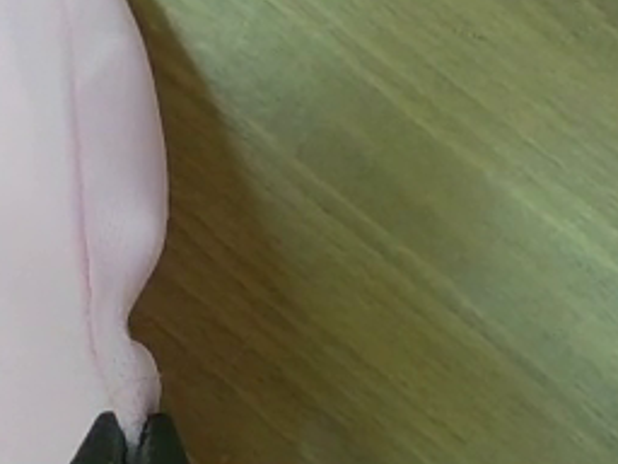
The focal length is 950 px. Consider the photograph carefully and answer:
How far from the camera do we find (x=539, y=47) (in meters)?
0.22

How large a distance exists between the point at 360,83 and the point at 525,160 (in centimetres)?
4.1

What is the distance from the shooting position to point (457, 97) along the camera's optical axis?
0.730 ft

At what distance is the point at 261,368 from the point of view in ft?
0.75

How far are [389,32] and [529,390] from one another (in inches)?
3.44

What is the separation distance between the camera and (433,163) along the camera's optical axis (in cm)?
22.4

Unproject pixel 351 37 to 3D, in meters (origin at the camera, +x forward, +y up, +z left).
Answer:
(0.225, 0.044, -0.009)

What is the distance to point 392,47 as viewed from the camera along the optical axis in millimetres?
224

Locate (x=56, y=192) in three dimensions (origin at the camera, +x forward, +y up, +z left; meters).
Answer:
(0.230, 0.010, 0.062)

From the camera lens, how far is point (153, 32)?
229mm

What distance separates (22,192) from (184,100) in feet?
0.15

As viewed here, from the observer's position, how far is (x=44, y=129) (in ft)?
0.76

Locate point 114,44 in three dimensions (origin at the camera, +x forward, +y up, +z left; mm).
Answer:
(222, 44, 46)

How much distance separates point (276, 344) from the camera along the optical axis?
0.749 ft

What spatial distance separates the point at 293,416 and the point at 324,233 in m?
0.04

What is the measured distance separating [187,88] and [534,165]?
0.08m

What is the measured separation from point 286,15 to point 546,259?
0.267 ft

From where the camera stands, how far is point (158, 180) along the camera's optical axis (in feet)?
0.72
